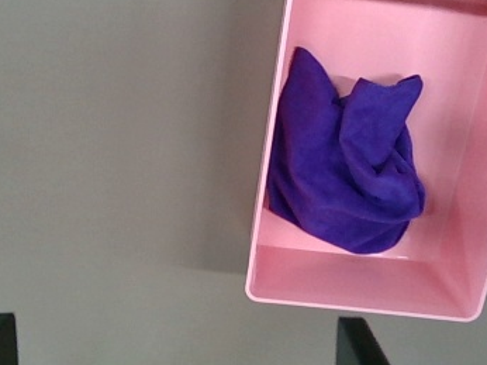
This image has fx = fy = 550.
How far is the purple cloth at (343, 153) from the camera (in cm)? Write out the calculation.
Actual size ~ 15.5 cm
Endpoints: (274, 137), (415, 171)
Size in the image = sqrt((415 - 274)**2 + (171 - 137)**2) = 145 px
Depth = focal length * actual size / size in the image = 550 * 15.5 / 145 = 58.8 cm
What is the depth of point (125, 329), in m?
0.680
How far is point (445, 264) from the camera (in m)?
0.625
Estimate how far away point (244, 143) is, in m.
0.608
